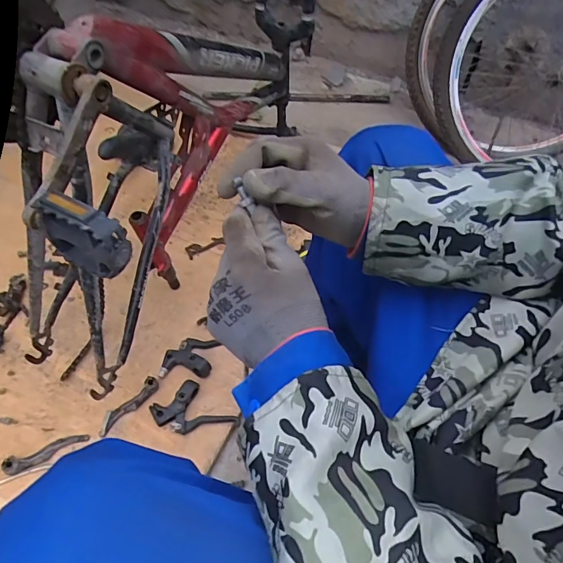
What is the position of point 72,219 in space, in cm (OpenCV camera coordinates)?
(-19.2, -5.7, 40.4)

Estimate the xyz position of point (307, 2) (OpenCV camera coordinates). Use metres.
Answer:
(0.052, -0.552, 0.868)

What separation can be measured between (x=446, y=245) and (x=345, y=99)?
1.321m

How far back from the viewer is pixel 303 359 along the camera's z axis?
30.7 centimetres

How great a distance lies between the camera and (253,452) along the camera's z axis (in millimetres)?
276

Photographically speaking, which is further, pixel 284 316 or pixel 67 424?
pixel 67 424

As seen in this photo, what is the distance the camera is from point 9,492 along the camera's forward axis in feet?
2.166

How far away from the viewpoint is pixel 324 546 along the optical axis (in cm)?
22.2

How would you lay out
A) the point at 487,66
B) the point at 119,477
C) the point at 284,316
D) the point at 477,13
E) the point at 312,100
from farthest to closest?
the point at 312,100, the point at 487,66, the point at 477,13, the point at 284,316, the point at 119,477

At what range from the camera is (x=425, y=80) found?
1.362 meters

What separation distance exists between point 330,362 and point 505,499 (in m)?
0.128

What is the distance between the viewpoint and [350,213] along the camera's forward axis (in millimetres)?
366

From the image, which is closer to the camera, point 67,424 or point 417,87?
point 67,424

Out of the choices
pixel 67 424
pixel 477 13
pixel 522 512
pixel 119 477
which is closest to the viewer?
pixel 522 512

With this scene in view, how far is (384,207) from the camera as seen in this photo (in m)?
0.369

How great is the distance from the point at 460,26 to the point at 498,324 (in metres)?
1.197

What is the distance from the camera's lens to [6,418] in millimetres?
734

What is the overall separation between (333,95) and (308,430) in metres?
1.503

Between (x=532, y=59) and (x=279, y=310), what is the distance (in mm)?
1363

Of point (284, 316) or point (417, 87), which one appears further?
point (417, 87)

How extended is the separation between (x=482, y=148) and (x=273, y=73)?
683mm

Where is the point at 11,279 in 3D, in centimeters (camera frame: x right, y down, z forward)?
(-54.2, -0.4, 88.0)

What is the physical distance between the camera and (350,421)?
0.859 feet
